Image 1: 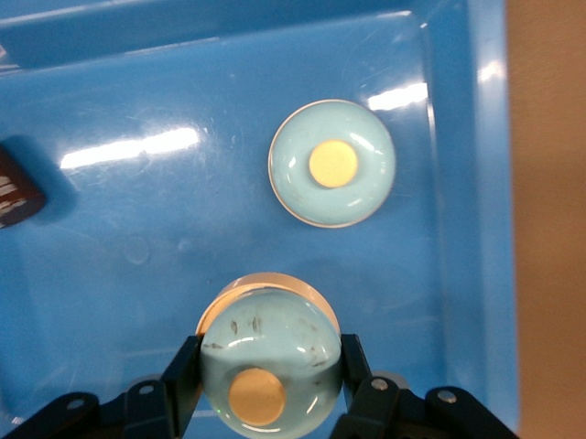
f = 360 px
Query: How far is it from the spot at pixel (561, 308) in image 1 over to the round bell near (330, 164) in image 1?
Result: roughly 15.4 cm
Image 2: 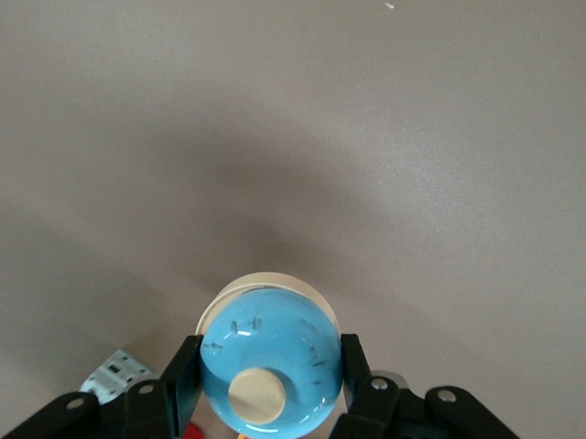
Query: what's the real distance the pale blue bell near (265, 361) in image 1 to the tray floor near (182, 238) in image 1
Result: roughly 10.5 cm
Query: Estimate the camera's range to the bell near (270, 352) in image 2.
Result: roughly 12.2 cm
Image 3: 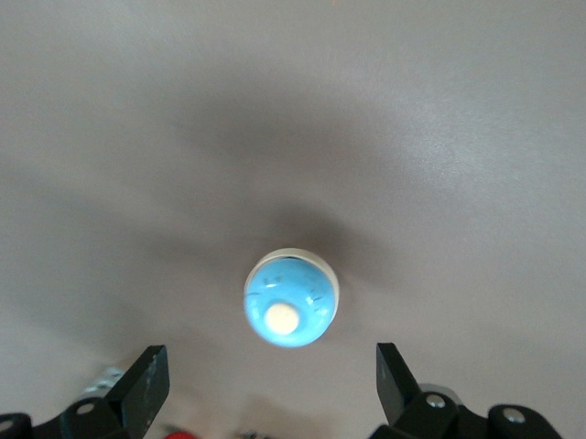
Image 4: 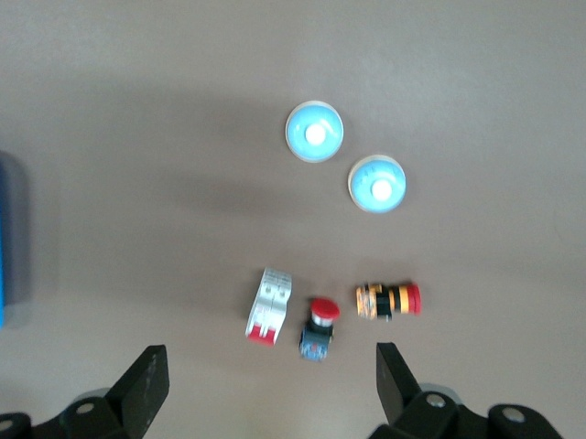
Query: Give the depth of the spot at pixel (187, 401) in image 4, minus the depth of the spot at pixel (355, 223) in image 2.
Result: 28.5 cm
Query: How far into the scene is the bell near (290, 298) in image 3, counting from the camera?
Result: roughly 21.0 cm
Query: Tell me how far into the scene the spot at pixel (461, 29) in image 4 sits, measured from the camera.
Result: roughly 35.6 cm
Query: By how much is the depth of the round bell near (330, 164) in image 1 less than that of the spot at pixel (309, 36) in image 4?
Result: 22.1 cm
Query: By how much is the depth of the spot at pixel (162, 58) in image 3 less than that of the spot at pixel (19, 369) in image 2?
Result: 7.4 cm
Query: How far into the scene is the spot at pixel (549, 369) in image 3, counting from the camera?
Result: roughly 22.9 cm
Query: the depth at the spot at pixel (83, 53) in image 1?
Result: roughly 18.8 cm
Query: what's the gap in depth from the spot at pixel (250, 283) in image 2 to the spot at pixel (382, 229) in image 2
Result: roughly 9.8 cm
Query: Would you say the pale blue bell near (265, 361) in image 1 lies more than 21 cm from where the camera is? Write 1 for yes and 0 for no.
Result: 0
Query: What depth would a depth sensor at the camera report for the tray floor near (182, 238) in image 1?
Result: roughly 20.2 cm
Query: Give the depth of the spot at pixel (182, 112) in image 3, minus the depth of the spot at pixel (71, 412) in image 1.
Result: 13.4 cm
